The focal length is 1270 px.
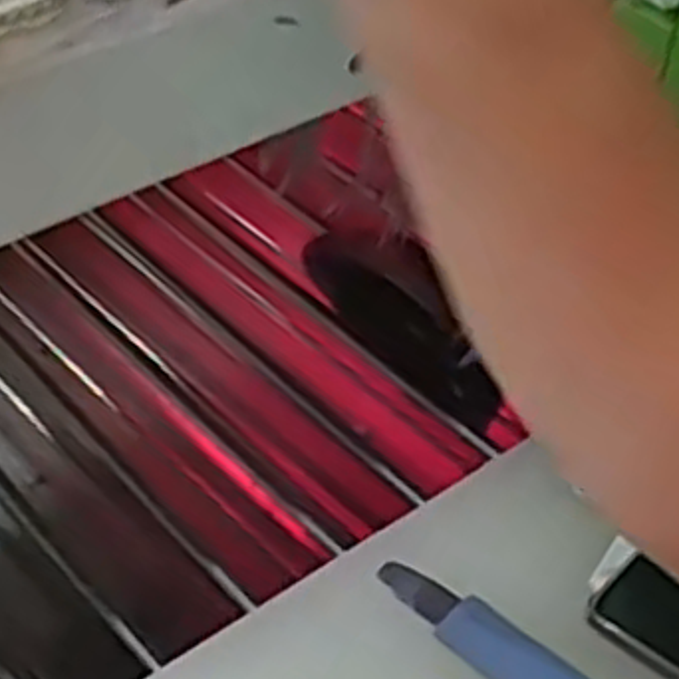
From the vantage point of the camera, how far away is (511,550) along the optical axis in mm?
627

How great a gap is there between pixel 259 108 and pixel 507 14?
229mm

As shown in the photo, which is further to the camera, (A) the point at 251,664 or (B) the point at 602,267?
(A) the point at 251,664

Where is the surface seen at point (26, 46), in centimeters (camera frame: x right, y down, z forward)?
(-9.8, -9.2, 39.6)

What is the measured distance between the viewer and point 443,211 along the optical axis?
1.024 ft

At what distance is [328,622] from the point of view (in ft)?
2.00

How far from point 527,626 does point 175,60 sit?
0.33 meters

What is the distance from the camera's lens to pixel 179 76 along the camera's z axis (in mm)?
436

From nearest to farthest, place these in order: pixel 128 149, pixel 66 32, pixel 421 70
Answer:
pixel 421 70 → pixel 66 32 → pixel 128 149

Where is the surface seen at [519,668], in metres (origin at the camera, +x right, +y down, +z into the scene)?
(0.083, 0.152, 0.585)

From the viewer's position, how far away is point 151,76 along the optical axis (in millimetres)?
428

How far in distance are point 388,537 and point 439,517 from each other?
28 mm

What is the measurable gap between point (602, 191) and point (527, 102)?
34 mm

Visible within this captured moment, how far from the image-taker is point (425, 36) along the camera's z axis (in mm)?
260

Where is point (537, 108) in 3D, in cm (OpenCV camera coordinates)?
(4.2, -4.9, 27.3)

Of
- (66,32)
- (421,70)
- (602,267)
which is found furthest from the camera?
(66,32)

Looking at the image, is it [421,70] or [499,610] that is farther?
[499,610]

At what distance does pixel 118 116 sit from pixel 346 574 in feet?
0.95

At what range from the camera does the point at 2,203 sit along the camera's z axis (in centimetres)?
43.1

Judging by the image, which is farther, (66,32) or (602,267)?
(66,32)

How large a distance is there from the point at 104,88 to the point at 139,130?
2.6 centimetres

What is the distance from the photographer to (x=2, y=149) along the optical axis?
1.361ft

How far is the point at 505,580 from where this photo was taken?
0.62 metres
